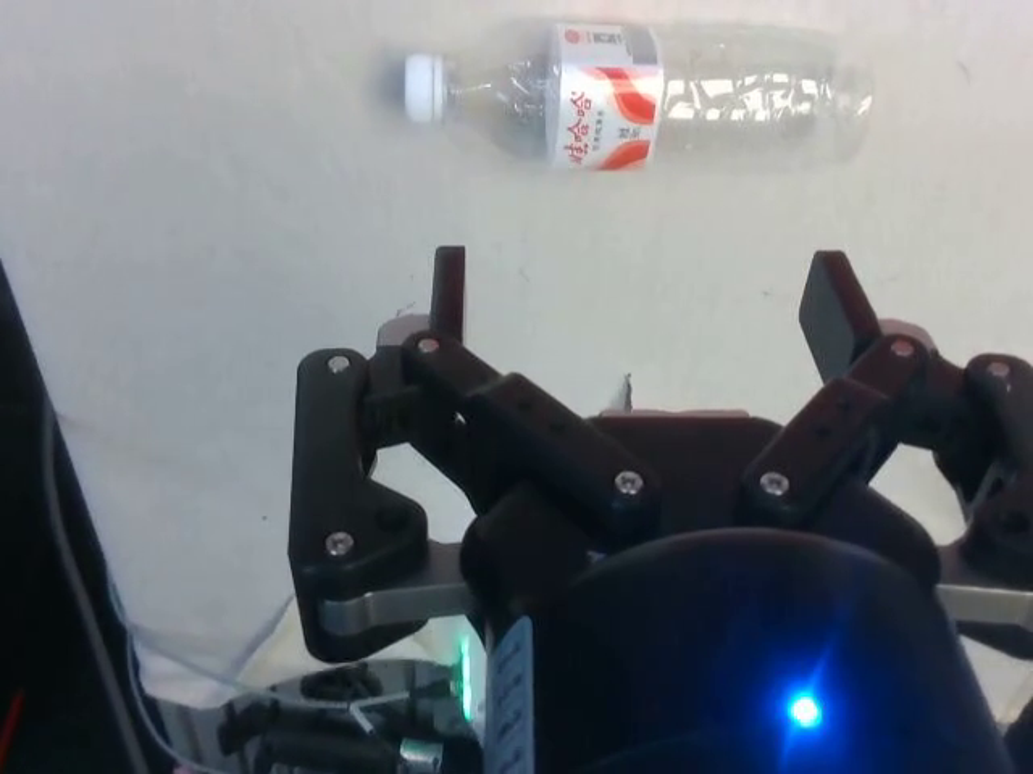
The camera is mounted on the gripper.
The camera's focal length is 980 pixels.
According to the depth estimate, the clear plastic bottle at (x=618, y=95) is 46.1 cm from the camera.
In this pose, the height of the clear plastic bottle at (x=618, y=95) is 6.3 cm.
